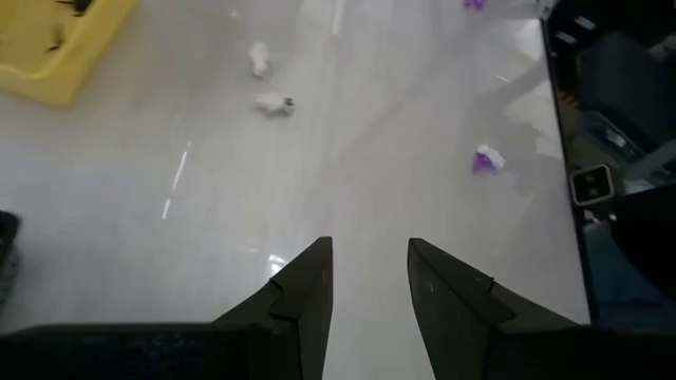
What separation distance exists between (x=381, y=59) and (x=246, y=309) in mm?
366

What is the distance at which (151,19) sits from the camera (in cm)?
29.2

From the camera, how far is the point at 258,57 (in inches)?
12.40

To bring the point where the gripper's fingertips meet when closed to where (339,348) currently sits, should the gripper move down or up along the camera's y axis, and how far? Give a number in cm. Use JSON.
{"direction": "down", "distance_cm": 10.2}

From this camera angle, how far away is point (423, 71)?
1.313 feet

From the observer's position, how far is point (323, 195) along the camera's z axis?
0.988ft

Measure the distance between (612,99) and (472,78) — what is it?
1.049 meters

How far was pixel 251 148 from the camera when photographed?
289 millimetres

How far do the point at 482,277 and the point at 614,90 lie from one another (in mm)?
1468

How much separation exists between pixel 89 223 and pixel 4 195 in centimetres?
5.0

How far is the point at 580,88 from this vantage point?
1.215 meters

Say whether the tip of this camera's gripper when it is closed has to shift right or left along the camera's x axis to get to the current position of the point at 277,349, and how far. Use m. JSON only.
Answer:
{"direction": "left", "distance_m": 0.019}

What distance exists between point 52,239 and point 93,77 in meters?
0.125

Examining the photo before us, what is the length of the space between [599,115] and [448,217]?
120.3cm

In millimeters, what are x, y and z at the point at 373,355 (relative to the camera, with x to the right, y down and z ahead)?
(26, 130, 273)

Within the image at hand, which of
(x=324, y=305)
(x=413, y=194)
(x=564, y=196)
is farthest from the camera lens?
(x=564, y=196)

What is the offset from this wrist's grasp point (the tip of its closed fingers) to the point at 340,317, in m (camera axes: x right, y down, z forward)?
(-0.010, 0.080, 0.163)

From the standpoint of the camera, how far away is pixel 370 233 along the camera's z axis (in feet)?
1.006

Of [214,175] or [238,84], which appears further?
[238,84]

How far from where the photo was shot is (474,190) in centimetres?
37.2

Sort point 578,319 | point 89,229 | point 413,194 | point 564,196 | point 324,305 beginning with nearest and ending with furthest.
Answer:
point 324,305
point 89,229
point 413,194
point 578,319
point 564,196

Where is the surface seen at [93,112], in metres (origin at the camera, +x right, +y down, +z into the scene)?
(-0.184, -0.060, 0.251)

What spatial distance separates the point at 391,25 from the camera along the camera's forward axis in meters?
0.405

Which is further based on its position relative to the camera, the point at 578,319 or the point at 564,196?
the point at 564,196

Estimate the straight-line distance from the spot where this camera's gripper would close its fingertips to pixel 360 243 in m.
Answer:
0.192

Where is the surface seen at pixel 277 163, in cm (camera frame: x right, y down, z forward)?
(-5.5, -2.6, 29.4)

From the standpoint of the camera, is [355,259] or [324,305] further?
[355,259]
